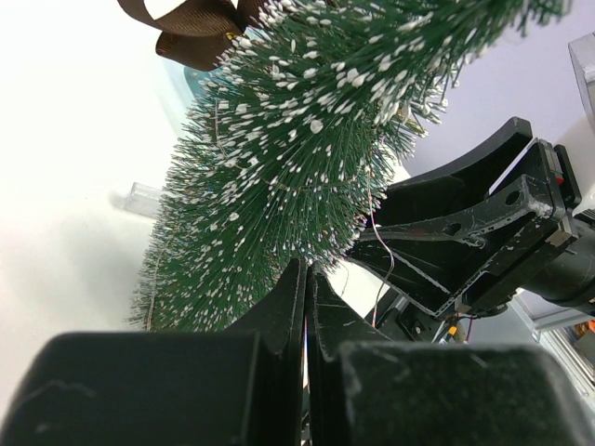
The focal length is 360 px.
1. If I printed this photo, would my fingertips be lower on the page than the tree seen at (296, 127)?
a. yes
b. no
a.
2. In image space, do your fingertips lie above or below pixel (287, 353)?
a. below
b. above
b.
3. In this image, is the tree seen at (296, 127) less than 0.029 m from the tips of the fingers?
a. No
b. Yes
a.
